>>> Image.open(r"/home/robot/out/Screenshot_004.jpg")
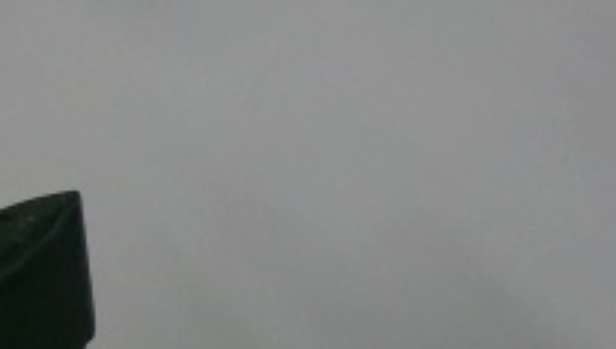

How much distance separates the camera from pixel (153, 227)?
0.203 meters
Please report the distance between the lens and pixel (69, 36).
0.252 meters
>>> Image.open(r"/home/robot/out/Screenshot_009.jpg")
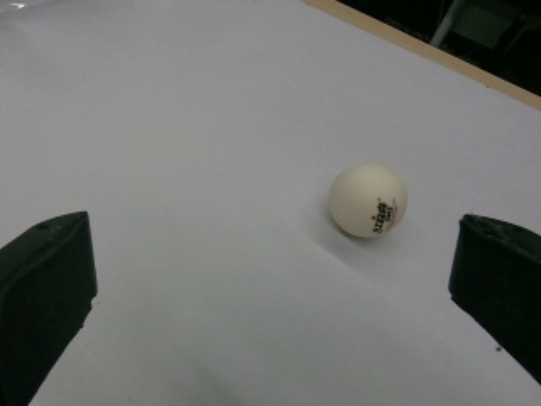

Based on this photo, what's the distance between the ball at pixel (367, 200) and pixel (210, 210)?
0.081 meters
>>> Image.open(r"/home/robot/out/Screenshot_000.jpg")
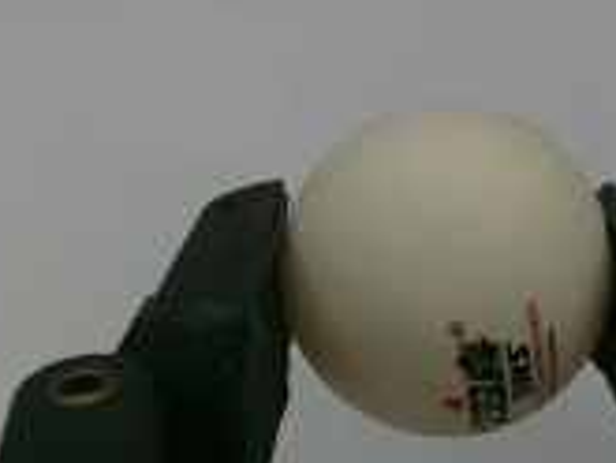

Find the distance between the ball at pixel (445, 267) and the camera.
0.075 meters
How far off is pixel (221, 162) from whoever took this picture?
0.256 meters
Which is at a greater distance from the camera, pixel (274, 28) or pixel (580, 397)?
pixel (274, 28)
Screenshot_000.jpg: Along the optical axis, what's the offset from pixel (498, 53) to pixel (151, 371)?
-0.214 meters
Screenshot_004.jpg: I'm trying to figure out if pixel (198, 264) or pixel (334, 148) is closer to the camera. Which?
pixel (198, 264)
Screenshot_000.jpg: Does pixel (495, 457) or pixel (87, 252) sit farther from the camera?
pixel (87, 252)
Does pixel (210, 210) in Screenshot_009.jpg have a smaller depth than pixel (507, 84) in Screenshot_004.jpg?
yes
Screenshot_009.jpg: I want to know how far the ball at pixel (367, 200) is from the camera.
0.184 meters
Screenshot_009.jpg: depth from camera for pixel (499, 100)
0.337 meters
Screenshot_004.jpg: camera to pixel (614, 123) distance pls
0.242 meters
